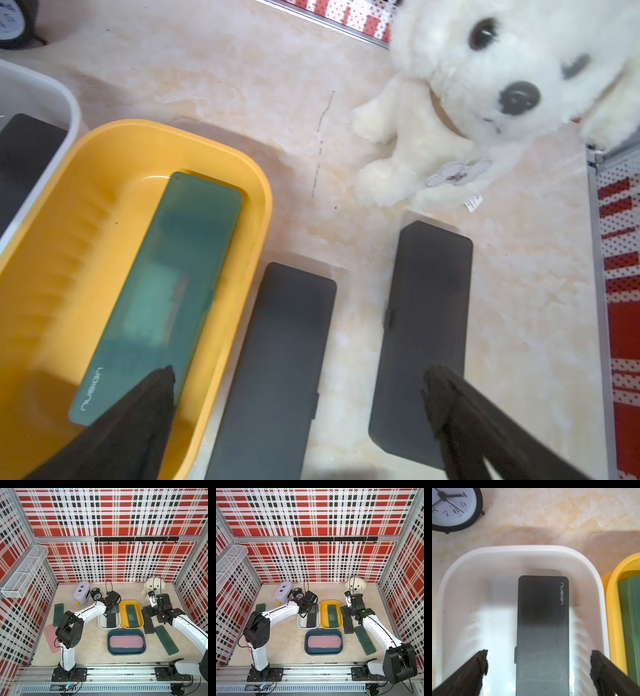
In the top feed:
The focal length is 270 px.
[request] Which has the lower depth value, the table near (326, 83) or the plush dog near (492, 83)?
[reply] The plush dog
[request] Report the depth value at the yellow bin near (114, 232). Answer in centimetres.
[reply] ~24.0 centimetres
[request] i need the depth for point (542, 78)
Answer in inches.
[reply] ~6.2 inches
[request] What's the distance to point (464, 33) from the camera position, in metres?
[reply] ~0.163 metres
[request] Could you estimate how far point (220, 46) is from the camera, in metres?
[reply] ~0.333 metres
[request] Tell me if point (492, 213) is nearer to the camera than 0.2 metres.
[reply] Nope
